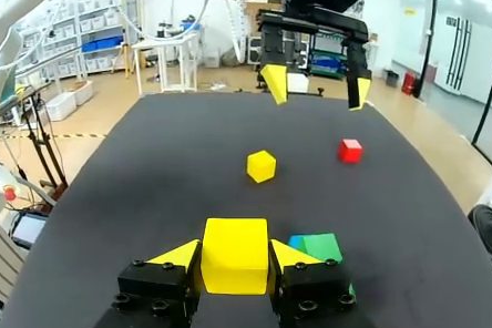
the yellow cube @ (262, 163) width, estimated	0.04 m.
